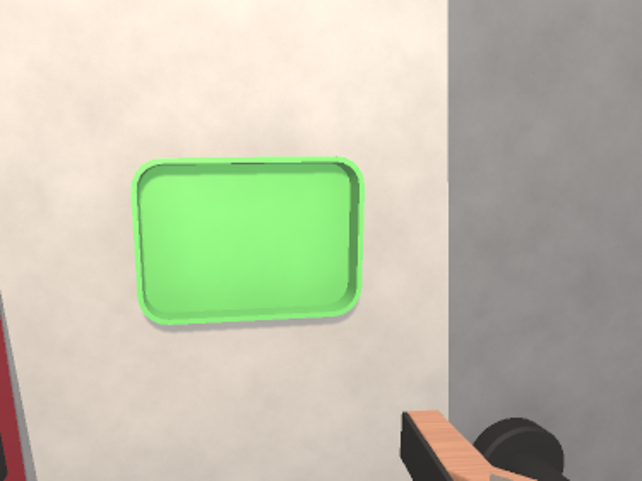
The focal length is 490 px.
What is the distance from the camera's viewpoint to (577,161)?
1.589 feet

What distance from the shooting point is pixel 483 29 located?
1.460ft

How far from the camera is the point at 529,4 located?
0.454 m

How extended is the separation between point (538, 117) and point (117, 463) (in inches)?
18.86

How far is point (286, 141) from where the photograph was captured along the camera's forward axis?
0.407m

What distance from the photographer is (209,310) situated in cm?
40.0

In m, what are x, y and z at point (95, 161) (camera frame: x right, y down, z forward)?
(-0.179, -0.062, 0.366)

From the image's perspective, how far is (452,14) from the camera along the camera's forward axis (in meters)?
0.436

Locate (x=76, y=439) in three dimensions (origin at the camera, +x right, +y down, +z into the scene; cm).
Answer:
(-21.3, 17.3, 38.2)

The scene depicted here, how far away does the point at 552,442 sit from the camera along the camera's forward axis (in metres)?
0.489

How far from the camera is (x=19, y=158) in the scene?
350mm
